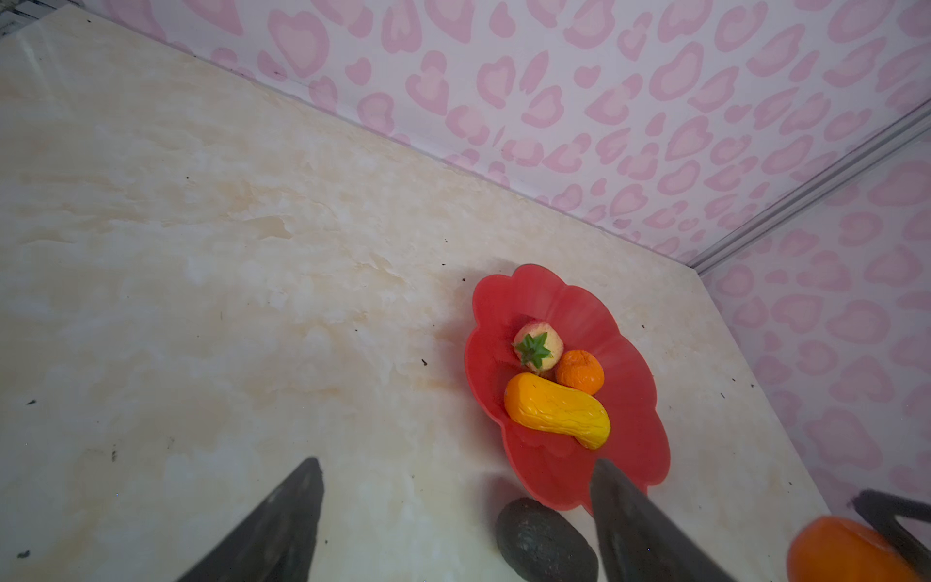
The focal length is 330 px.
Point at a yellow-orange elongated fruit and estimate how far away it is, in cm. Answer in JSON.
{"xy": [548, 407], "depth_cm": 30.7}
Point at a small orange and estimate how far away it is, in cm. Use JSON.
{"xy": [580, 372], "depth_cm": 35.6}
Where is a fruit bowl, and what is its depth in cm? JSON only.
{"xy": [551, 461], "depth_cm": 31.7}
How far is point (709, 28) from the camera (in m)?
0.439
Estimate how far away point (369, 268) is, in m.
0.356
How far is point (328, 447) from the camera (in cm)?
25.1
